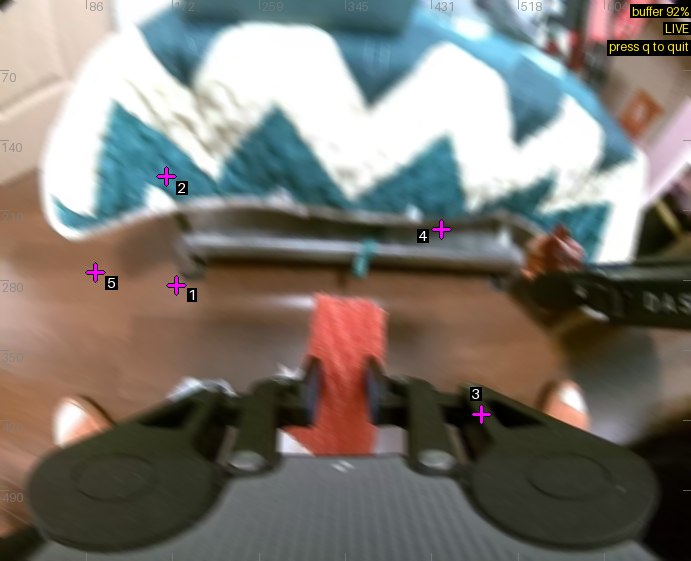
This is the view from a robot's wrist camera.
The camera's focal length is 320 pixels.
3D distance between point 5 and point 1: 0.173 m
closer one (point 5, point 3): Point 3
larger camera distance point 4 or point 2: Point 4
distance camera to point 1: 0.468 m
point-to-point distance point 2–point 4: 0.376 m
